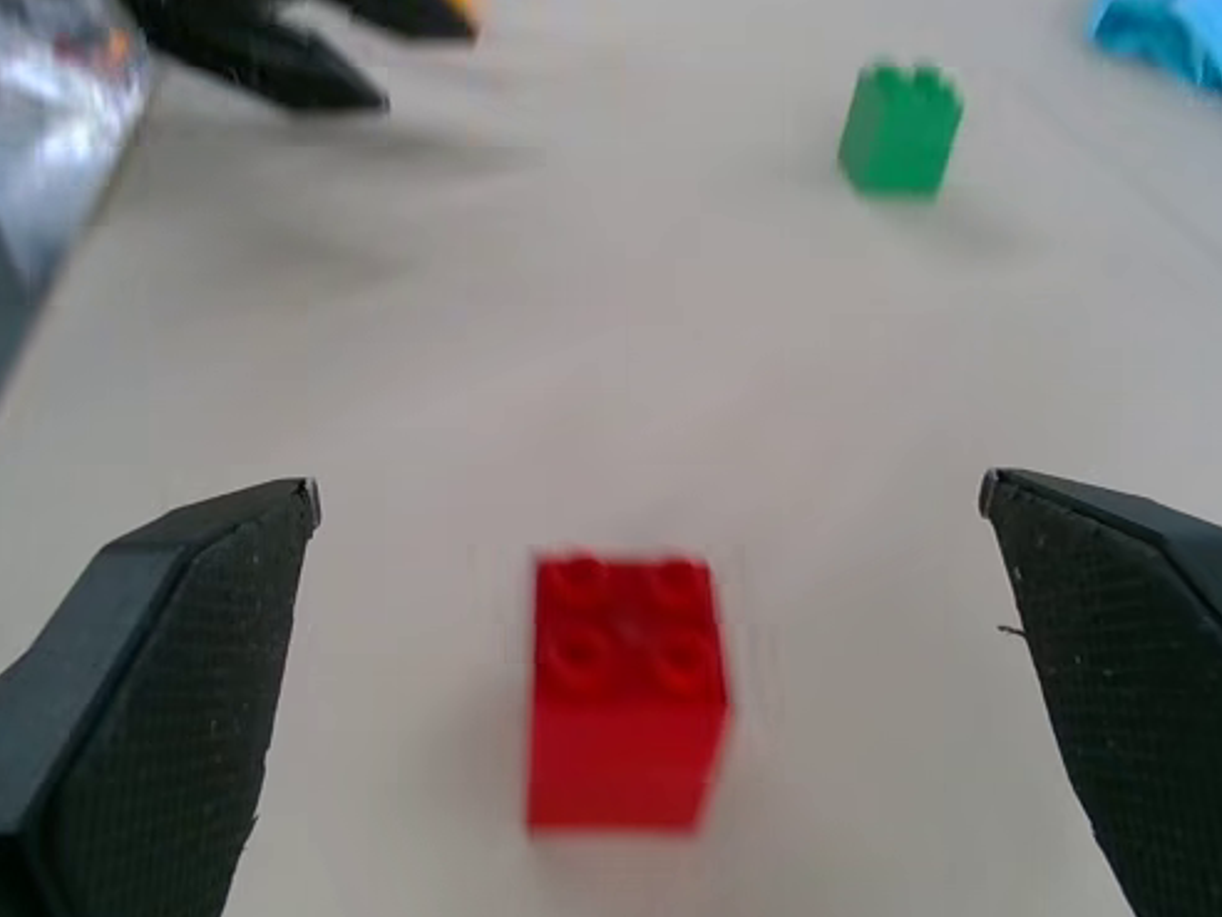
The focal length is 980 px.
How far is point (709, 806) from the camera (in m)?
0.177
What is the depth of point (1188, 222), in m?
0.385
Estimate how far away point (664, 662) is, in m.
0.155
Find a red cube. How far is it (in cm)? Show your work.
Pixel: (629, 659)
Opposite edges: (626, 828), (633, 563)
Size in pixels = √((633 − 626)² + (828 − 563)²) = 265 px
Actual size ≈ 4.6 cm
Depth = focal length × actual size / size in pixels = 980 × 4.6 / 265 = 17.0 cm
